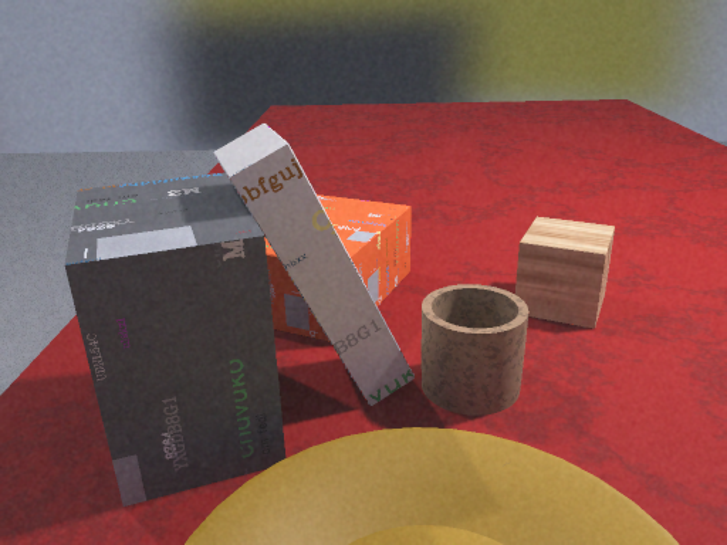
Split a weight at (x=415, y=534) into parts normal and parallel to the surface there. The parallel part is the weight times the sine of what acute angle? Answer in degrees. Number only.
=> 0
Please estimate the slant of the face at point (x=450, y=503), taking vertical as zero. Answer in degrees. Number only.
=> 66
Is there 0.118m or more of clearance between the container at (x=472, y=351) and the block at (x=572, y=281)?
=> Nope.
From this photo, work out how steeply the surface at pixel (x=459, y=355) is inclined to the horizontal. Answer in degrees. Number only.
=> 90
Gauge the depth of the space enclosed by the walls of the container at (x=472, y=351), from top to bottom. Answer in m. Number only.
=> 0.044
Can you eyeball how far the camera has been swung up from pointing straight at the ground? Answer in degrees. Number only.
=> 65
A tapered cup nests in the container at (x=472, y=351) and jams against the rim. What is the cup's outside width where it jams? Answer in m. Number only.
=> 0.044
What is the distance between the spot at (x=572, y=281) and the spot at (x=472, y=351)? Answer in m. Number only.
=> 0.119
